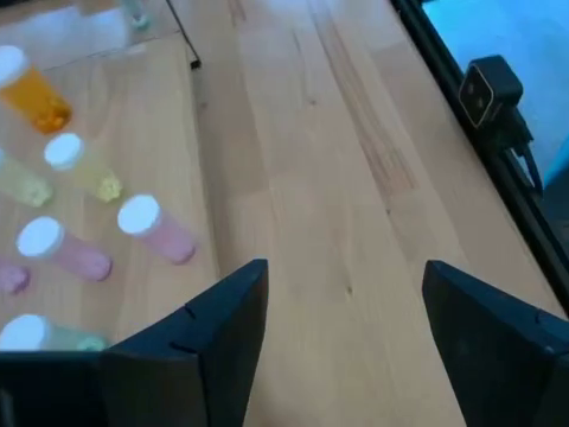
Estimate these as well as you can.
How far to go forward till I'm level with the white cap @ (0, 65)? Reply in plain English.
The gripper's remaining advance to be level with the white cap @ (0, 65) is 0.245 m.

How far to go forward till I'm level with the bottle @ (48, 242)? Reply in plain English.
The gripper's remaining advance to be level with the bottle @ (48, 242) is 0.121 m.

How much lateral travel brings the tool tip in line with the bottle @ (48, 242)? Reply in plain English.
The left/right displacement of the bottle @ (48, 242) relative to the tool tip is 0.175 m to the left.

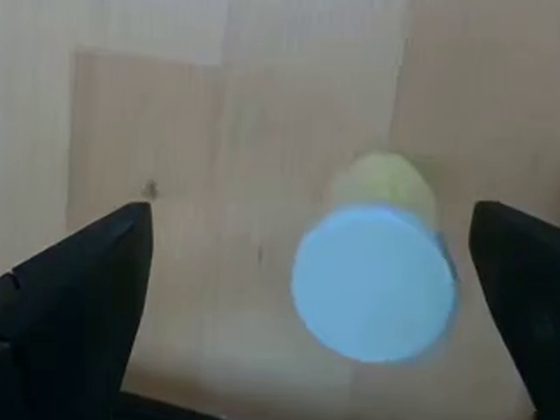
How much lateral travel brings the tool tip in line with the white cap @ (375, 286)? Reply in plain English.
The left/right displacement of the white cap @ (375, 286) relative to the tool tip is 0.009 m to the right.

